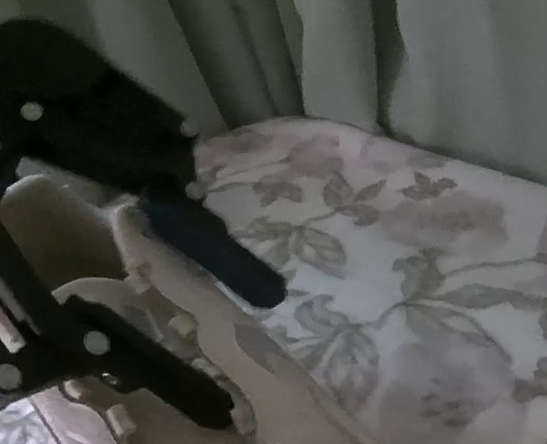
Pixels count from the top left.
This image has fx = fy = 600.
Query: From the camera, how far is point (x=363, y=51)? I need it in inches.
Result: about 15.8 inches
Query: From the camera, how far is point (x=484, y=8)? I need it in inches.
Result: about 11.9 inches
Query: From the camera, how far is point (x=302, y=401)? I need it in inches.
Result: about 7.0 inches
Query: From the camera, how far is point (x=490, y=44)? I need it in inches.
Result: about 12.4 inches
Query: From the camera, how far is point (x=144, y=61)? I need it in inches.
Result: about 18.5 inches
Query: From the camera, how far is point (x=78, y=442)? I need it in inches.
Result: about 6.6 inches
